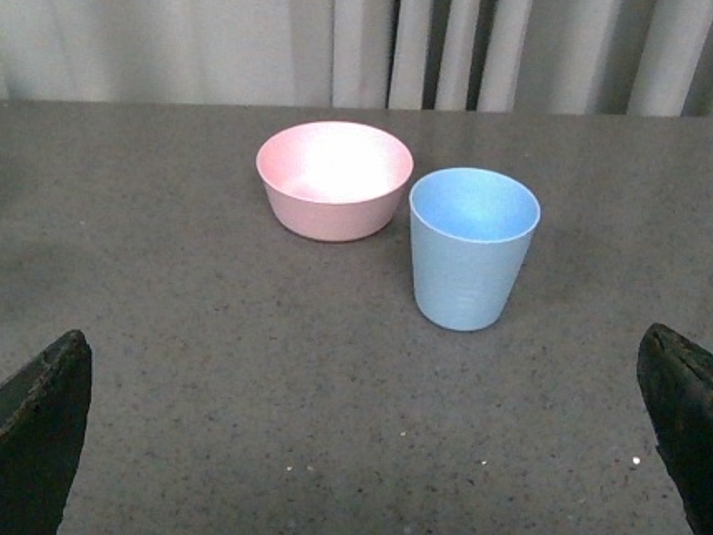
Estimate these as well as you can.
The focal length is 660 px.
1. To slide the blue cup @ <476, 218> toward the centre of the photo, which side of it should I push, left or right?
right
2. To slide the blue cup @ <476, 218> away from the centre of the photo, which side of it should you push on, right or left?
left
